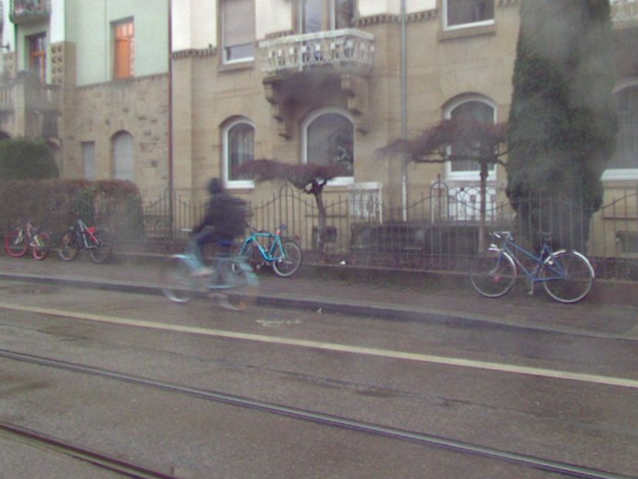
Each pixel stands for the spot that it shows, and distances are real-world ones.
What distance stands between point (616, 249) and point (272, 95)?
9252mm

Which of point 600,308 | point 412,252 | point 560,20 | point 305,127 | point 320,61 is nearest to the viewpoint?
point 600,308

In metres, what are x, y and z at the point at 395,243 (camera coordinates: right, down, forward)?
(1.54, 0.06, 15.73)

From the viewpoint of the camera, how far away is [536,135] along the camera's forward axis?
11.4 m

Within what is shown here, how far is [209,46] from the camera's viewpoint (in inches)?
908

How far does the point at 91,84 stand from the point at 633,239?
18.4 meters

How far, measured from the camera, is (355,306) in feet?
34.8

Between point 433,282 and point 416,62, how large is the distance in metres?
8.47

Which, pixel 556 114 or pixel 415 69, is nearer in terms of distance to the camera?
pixel 556 114

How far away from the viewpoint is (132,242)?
20626mm

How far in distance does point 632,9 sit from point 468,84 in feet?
12.9

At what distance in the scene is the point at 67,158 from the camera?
26.6 metres

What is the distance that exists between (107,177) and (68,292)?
13.8 meters

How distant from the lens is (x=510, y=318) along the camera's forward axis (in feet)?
32.3

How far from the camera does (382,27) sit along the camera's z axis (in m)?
19.0

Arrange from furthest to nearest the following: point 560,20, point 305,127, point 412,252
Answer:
point 305,127
point 412,252
point 560,20

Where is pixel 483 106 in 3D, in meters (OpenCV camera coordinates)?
(3.99, -3.14, 18.66)

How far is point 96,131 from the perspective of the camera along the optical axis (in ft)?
86.0

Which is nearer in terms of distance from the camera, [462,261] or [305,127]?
[462,261]

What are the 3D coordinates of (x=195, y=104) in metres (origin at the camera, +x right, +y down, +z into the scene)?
(-3.77, -4.01, 23.24)

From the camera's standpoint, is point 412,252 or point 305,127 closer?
point 412,252

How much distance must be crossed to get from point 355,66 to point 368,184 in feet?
14.3

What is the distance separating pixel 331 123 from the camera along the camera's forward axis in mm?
23799
